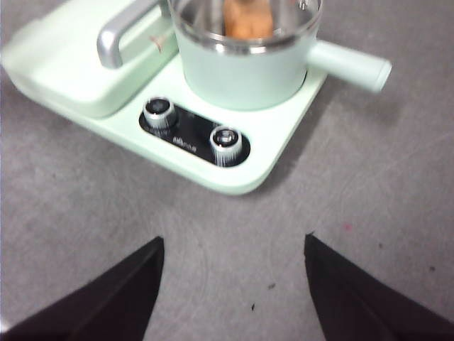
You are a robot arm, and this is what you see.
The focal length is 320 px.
Q1. By how much should the gripper move forward to bring its tips level with the potato in mm?
A1. Approx. 257 millimeters

Q2. Which way should I jog the tool to line it up with the potato, left or right?
A2. Right

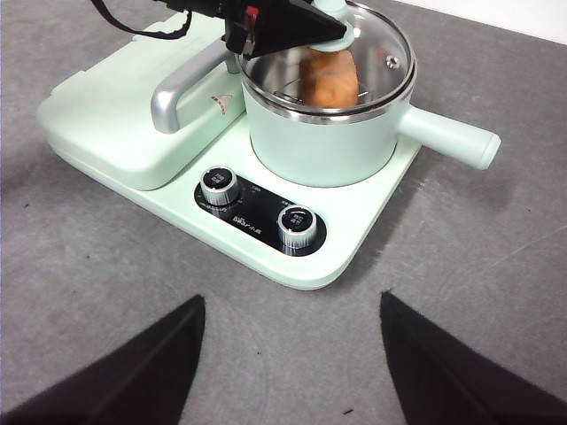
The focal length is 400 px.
Q3. By how much should the gripper move forward to bring its tips level with the steamer in mm?
A3. Approx. 222 millimeters

Q4. Which way should I jog the tool to line it up with the potato, left or right?
A4. Right

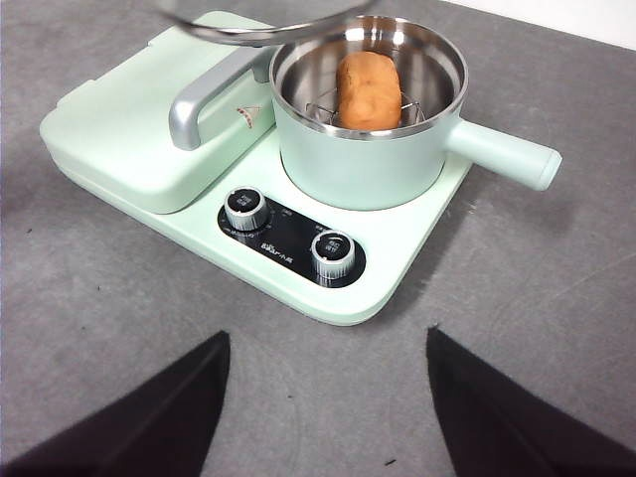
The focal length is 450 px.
Q5. By how much should the gripper move forward to bring its tips level with the pot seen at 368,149 in mm?
A5. Approx. 221 millimeters

Q6. Which way should I jog the tool to line it up with the pot, left or right?
A6. Right

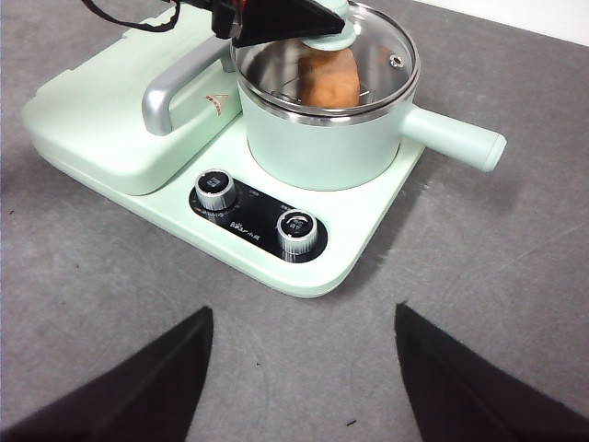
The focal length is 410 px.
Q7. By how much should the gripper move forward to bring its tips level with the potato seen at 330,77 in mm?
A7. Approx. 264 millimeters

Q8. Which way should I jog the tool to line it up with the potato seen at 330,77, left or right?
A8. Right

